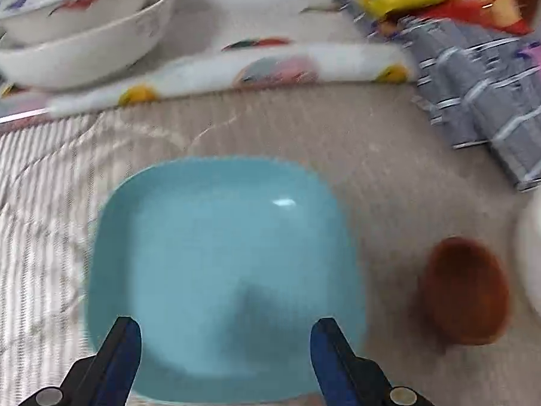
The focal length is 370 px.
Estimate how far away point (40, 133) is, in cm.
29.6
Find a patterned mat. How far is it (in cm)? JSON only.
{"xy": [171, 79], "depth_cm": 29.6}
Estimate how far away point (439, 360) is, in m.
0.192
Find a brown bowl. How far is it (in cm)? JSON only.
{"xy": [464, 291], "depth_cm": 20.0}
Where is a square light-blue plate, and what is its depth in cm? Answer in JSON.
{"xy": [225, 277], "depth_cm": 21.2}
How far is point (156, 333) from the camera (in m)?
0.194
